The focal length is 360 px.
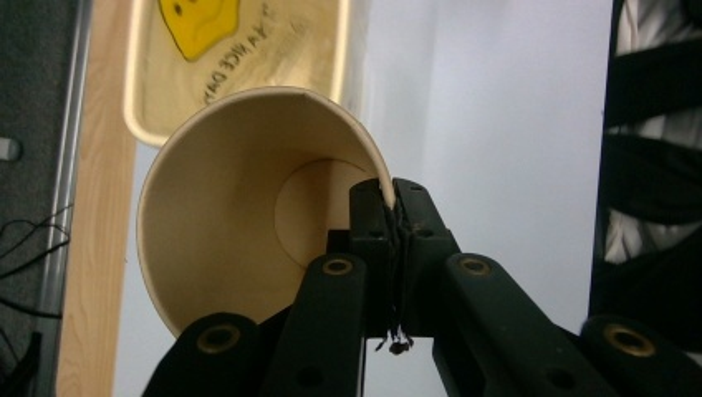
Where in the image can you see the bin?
(136, 106)

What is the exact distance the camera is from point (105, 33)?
459 millimetres

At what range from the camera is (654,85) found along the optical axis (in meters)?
0.33

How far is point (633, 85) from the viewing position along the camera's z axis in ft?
1.12

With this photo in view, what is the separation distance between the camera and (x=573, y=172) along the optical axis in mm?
350

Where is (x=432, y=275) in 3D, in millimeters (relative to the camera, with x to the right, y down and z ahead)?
(18, 17, 80)

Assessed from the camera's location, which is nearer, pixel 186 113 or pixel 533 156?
pixel 186 113

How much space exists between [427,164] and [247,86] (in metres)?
0.20

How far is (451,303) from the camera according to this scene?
0.07 meters

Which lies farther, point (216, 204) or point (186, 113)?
point (186, 113)

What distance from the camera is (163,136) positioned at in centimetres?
25.5

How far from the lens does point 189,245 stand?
110 millimetres

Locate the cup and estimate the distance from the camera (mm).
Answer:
[230, 224], 140 mm

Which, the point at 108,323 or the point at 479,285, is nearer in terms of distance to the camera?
the point at 479,285

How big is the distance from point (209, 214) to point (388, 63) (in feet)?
1.02

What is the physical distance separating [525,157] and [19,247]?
1589 millimetres

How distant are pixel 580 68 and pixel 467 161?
0.14 m

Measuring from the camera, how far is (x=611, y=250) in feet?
1.22

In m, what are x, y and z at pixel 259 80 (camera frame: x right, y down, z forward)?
(-0.095, -0.123, 0.371)
